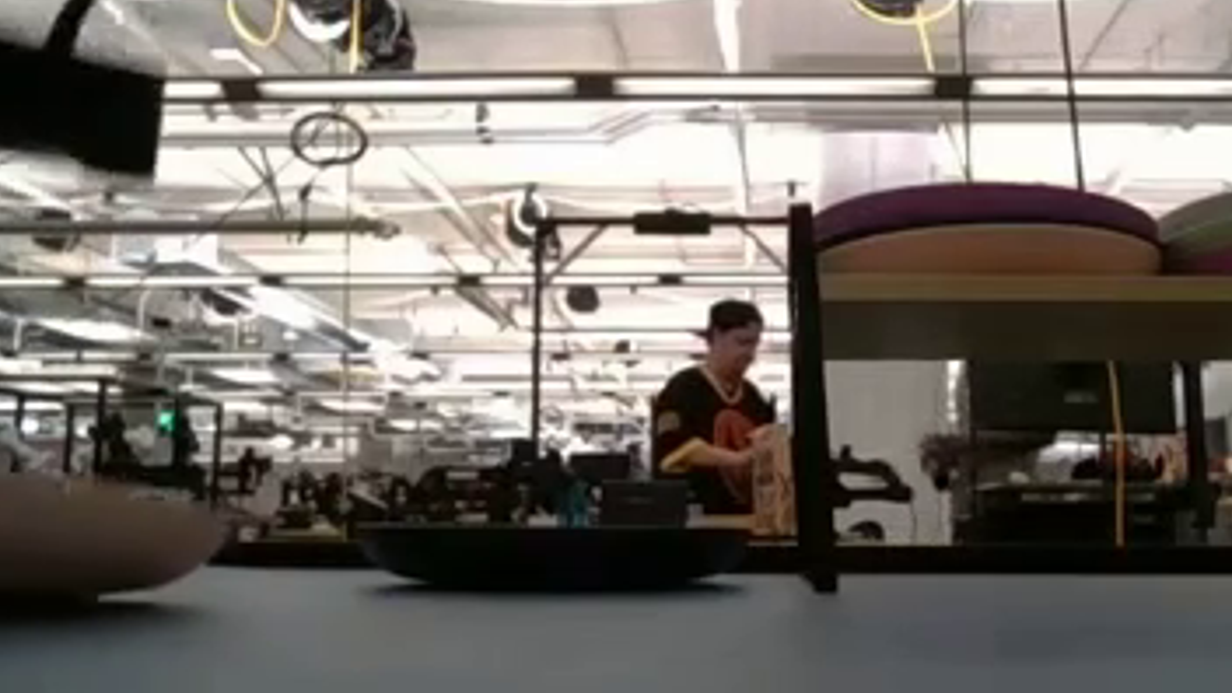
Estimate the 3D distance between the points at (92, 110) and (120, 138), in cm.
0.9
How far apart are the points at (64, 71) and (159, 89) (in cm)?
2.2
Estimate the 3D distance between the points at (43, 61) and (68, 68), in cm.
0.5
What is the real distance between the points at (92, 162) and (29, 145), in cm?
1.3
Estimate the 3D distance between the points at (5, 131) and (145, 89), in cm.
3.3
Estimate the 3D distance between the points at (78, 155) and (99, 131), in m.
0.008
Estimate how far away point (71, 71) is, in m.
0.279
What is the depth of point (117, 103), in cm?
28.5
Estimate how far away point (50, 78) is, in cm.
27.7
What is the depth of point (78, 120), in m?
0.281
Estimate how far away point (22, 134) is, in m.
0.275
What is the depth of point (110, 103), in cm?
28.4
